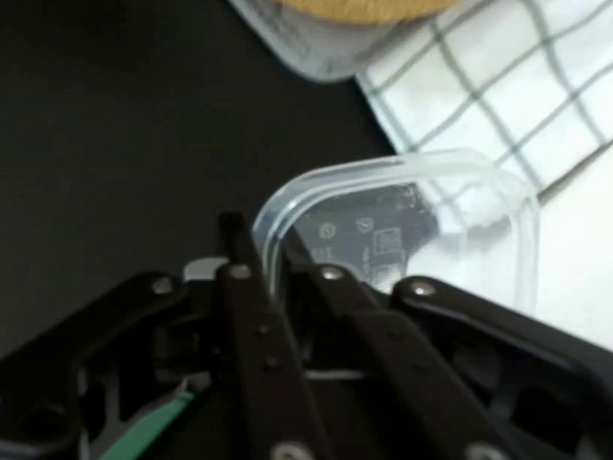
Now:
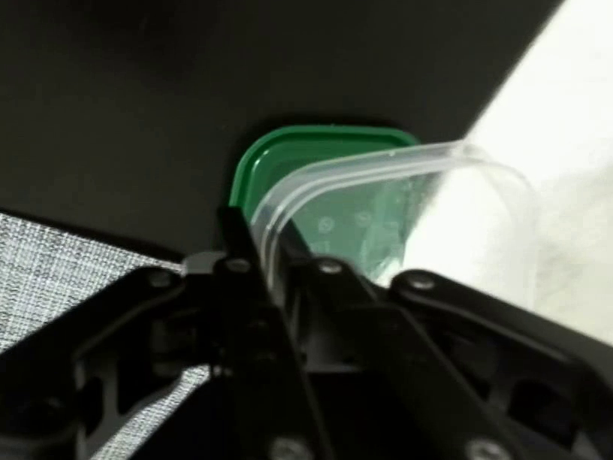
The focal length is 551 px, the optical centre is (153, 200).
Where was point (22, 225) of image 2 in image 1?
out of view
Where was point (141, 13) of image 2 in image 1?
[33, 284]
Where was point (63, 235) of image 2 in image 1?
out of view
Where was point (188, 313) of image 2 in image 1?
on the gripper
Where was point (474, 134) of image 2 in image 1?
hidden
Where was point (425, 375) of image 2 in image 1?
on the gripper
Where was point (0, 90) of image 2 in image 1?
out of view
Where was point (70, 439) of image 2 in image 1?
on the gripper
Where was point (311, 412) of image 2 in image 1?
on the gripper
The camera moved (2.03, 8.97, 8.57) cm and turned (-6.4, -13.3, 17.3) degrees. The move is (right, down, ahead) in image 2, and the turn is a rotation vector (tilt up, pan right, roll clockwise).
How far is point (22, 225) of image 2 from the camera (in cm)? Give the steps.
In image 1: out of view, so can't triangulate
Estimated depth ≈ 25.1 cm
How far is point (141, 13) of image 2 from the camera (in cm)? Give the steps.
In image 1: (33, 284)
Lens distortion: small
With the camera's turn undone = (33, 284) rotated by (6.4, 13.3, -17.3) degrees = (182, 233)
Disparity in y = 233 - 13 = 220 px
Pixels from centre = 233 - 200 = 33 px
Depth = (focal length × move down - pixels from centre × move ahead) / disparity = (551 × 8.97 - 33 × 8.57) / 220 = (4942.47 - 282.81) / 220 = 4659.66 / 220 = 21.2 cm
